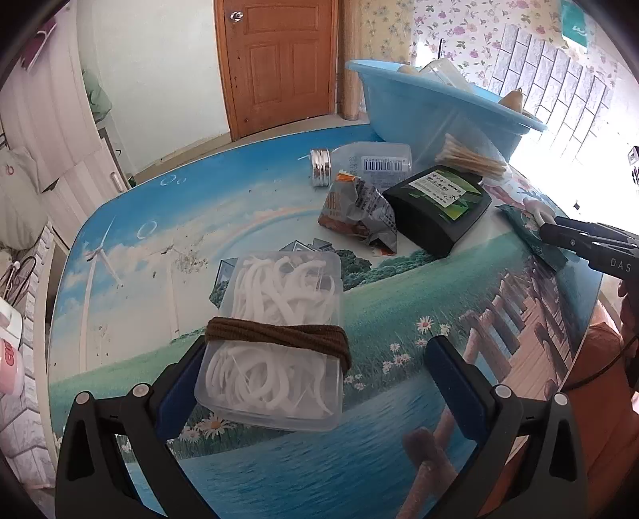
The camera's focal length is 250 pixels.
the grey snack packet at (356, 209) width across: 3 cm
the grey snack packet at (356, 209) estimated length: 4 cm
